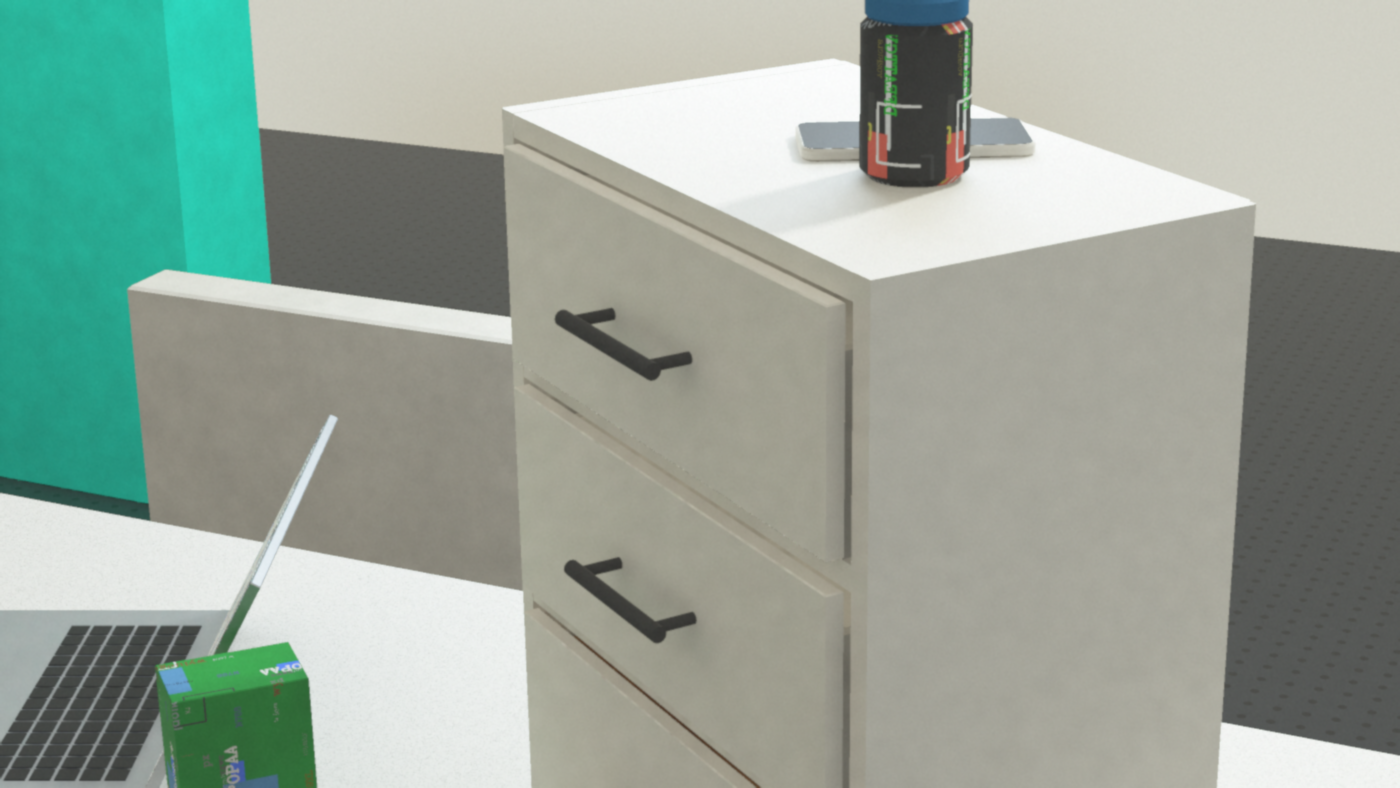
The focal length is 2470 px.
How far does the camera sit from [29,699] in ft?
6.456

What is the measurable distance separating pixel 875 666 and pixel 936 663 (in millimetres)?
42

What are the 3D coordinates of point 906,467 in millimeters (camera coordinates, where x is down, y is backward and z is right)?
(40, -1338, 112)

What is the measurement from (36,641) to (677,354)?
85.3cm

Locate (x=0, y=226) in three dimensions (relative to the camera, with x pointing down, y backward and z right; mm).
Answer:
(-302, -4451, -1261)

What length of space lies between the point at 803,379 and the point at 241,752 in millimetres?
561

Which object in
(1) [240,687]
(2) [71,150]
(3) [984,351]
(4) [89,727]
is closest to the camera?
(3) [984,351]

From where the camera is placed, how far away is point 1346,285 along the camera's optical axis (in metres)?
5.625

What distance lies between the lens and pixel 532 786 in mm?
1797

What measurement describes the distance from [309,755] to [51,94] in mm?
2844

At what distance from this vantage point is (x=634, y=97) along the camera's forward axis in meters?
1.674

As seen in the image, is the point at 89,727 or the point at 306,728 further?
the point at 89,727

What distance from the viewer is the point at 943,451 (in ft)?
4.423

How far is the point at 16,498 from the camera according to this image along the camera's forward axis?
2391mm

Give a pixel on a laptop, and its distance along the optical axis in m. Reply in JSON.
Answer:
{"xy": [107, 676], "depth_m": 2.006}

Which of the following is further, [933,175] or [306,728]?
[306,728]

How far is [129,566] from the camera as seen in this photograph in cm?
223.8

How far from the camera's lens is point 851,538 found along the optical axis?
4.446ft
